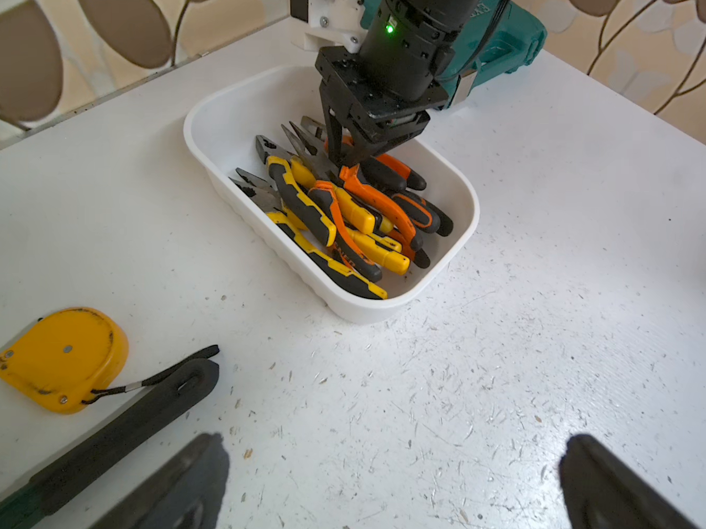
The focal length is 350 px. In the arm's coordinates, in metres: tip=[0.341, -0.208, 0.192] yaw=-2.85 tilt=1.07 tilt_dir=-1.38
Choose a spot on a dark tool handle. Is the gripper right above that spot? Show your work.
Dark tool handle: pixel (73, 471)
Where the gripper would land: (350, 483)
Offset right in the picture ≈ -0.164 m
Offset up in the picture ≈ 0.003 m
Picture right, in the arm's axes = (cos(yaw), sin(yaw)) = (cos(-2.85), sin(-2.85)) = (-0.958, -0.287)
Picture up, in the arm's axes = (-sin(yaw), cos(yaw)) = (0.287, -0.958)
Move = offset right * picture right + offset up * picture up = -0.164 * (-0.958, -0.287) + 0.003 * (0.287, -0.958) = (0.158, 0.044) m
Target = tip + move = (0.341, -0.208) + (0.158, 0.044) = (0.499, -0.164) m
Distance to move = sqrt(0.158^2 + 0.044^2) = 0.164 m
Lined up (within 0.02 m)? 0.164 >= 0.02, so no
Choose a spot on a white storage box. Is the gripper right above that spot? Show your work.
White storage box: pixel (245, 110)
Where the gripper would land: (350, 483)
Offset right in the picture ≈ -0.127 m
Offset up in the picture ≈ 0.293 m
Picture right, in the arm's axes = (cos(yaw), sin(yaw)) = (cos(-2.85), sin(-2.85)) = (-0.958, -0.287)
Picture up, in the arm's axes = (-sin(yaw), cos(yaw)) = (0.287, -0.958)
Move = offset right * picture right + offset up * picture up = -0.127 * (-0.958, -0.287) + 0.293 * (0.287, -0.958) = (0.206, -0.244) m
Target = tip + move = (0.341, -0.208) + (0.206, -0.244) = (0.547, -0.452) m
Distance to move = sqrt(0.206^2 + (-0.244)^2) = 0.319 m
Lined up (within 0.02 m)? 0.319 >= 0.02, so no
